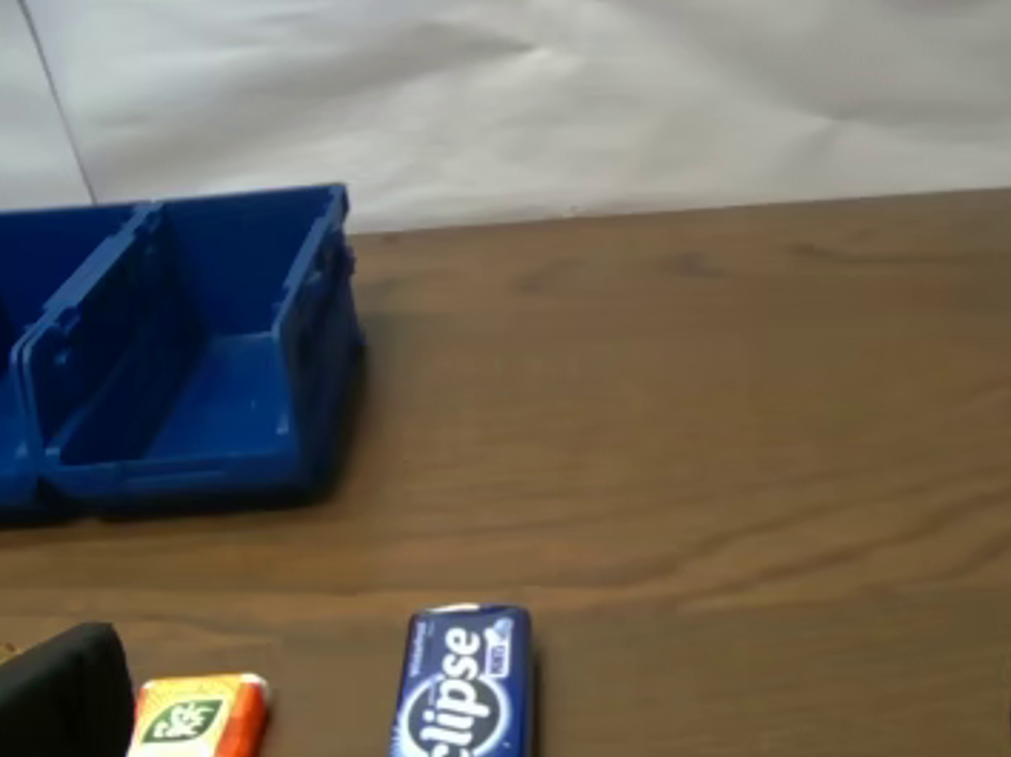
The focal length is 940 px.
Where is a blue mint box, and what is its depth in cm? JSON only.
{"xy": [461, 735], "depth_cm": 25.7}
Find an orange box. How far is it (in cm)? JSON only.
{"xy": [201, 715], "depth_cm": 27.6}
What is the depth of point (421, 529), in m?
0.368
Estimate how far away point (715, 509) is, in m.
0.367
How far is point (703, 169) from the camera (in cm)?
60.1
